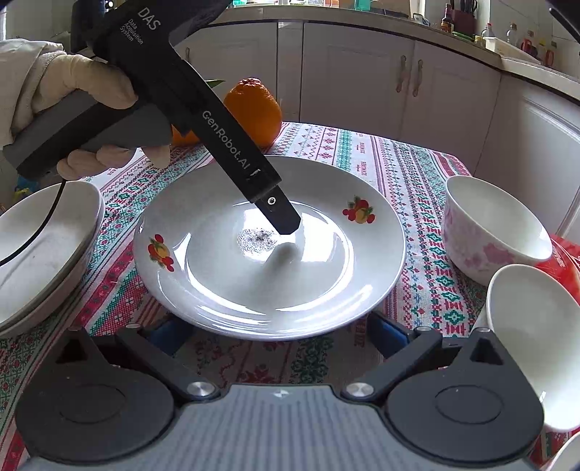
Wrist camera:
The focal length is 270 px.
Work out how far pixel [360, 104] is from the camera's viewpoint.
(1) 83.3 cm
(2) 50.4 cm
(3) 137.6 cm
-> (1) 83.3 cm
Could you tell me how far apart pixel [99, 355] and pixel [325, 336] really are?
(1) 19.2 cm
(2) 11.6 cm
-> (2) 11.6 cm
distance from camera to pixel [491, 154]?
(1) 795.8 cm
(2) 74.8 cm
(3) 361.9 cm
(4) 164.6 cm
-> (2) 74.8 cm
How much farther from the viewer is pixel [364, 136] than pixel [203, 190]?
(1) 18.3 cm
(2) 10.6 cm
(3) 6.2 cm
(4) 3.6 cm
-> (1) 18.3 cm
What's the range from the camera to pixel [99, 355]?
(1) 13.0 cm
(2) 2.9 cm
(3) 6.1 cm
(4) 27.6 cm
-> (3) 6.1 cm
Quick one: depth of pixel [325, 336]?
(1) 14.6 cm
(2) 7.2 cm
-> (1) 14.6 cm
